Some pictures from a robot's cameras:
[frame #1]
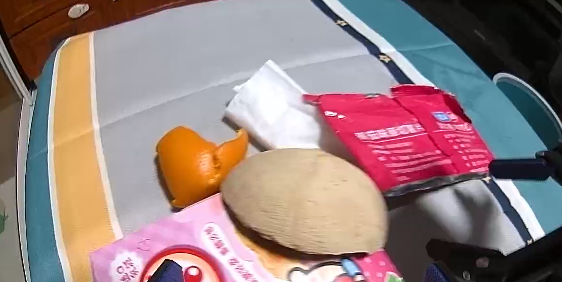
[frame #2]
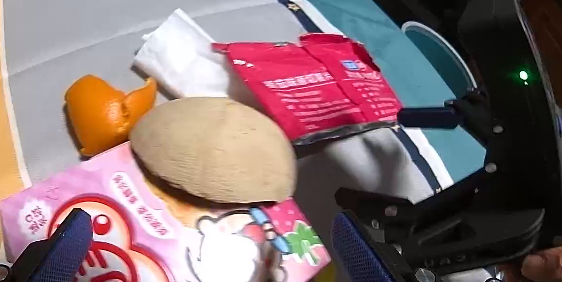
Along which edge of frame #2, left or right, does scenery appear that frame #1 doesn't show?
Right
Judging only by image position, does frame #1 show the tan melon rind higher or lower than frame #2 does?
Lower
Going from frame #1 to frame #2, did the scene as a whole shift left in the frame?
Yes
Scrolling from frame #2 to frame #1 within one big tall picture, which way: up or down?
Up
